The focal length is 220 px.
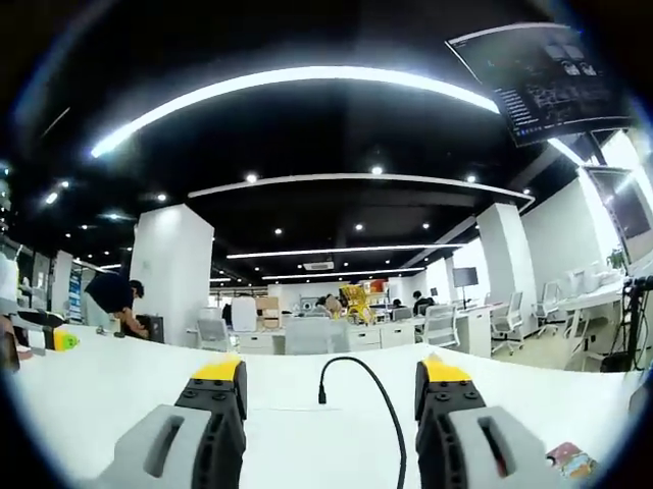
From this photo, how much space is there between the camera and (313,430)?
26.4 cm

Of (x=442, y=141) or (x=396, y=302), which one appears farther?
(x=396, y=302)

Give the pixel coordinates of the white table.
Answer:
(102, 392)

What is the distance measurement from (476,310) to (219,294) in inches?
217.65

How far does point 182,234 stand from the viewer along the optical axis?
249.8 cm

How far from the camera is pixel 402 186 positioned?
3.192 m

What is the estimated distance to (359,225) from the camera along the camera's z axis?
14.565ft

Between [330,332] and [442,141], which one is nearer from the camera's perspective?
[330,332]

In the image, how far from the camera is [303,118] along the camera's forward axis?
1.949 m

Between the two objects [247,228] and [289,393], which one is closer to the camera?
[289,393]

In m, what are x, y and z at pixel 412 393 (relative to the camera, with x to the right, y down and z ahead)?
(0.178, 0.289, 0.373)

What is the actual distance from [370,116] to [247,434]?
256.6 centimetres

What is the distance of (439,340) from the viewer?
2.145m

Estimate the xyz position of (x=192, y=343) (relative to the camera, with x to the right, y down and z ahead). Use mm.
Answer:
(-1935, 1191, 2423)

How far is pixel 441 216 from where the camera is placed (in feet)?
13.442

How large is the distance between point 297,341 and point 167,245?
2325mm

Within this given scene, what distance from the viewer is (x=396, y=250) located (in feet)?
16.806

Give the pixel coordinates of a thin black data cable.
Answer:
(387,400)

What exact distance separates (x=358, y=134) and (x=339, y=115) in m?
0.371
